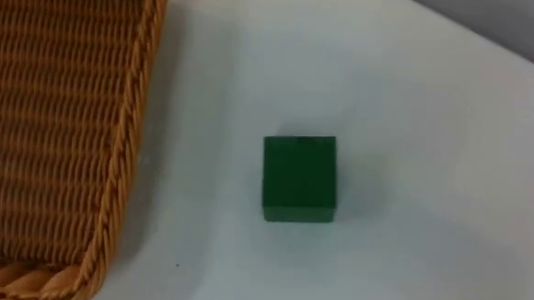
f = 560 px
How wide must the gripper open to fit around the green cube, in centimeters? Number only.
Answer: 4.8
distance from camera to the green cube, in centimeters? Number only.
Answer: 36.3
